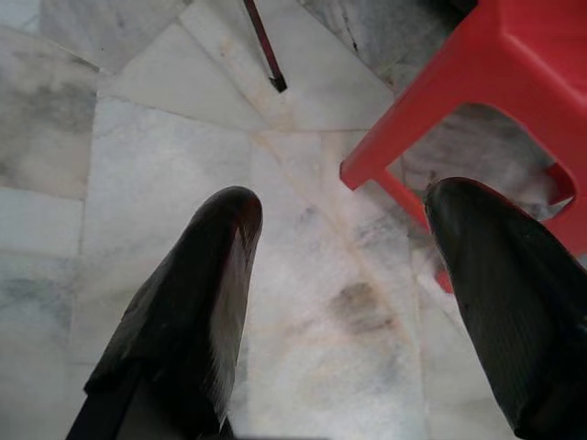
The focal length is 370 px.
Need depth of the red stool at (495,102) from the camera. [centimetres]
Around 36.3 cm

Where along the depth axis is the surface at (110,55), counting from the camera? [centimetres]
Around 77.8 cm

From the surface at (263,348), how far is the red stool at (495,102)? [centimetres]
Around 53.4 cm

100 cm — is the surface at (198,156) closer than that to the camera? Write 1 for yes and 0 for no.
1

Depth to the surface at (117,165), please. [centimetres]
Around 72.7 cm

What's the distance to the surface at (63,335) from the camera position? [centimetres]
Around 65.6 cm

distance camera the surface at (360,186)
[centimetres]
Around 74.1 cm

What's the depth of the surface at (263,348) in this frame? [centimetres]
Around 66.8 cm

